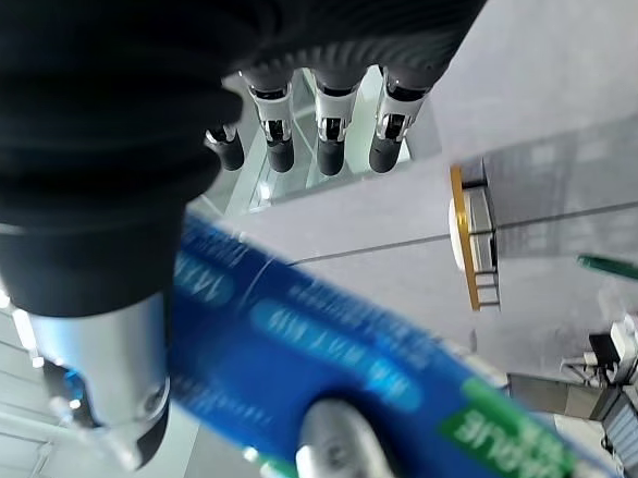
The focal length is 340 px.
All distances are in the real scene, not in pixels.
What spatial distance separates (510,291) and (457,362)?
2.755 ft

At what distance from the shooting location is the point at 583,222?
0.676 meters

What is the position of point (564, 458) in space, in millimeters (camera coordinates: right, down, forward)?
(95, 85, 134)

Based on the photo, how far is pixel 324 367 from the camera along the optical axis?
0.140 m

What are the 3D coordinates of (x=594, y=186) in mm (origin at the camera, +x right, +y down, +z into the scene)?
(463, -87, 604)

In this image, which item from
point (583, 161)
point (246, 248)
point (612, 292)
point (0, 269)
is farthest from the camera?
point (612, 292)

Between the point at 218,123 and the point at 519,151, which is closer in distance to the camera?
the point at 218,123

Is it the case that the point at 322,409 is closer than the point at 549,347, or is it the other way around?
the point at 322,409

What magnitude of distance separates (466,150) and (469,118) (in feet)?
0.207

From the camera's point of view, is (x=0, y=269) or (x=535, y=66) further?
(x=535, y=66)

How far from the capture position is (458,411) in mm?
137

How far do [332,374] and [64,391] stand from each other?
9.1cm

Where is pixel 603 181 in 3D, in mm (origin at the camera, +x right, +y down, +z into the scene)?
(468, -94, 592)

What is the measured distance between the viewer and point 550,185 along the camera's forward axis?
0.623 meters

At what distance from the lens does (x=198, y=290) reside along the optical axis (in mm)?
146

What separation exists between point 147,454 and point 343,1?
0.573 feet

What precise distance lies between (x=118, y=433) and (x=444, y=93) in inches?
21.73

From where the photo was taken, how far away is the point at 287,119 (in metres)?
0.165

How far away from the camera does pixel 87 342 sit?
87 millimetres

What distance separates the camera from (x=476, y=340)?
1.097 meters

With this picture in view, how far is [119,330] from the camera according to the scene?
88 millimetres

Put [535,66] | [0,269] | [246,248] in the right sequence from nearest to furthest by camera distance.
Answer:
[0,269]
[246,248]
[535,66]

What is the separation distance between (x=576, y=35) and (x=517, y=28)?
0.224 feet
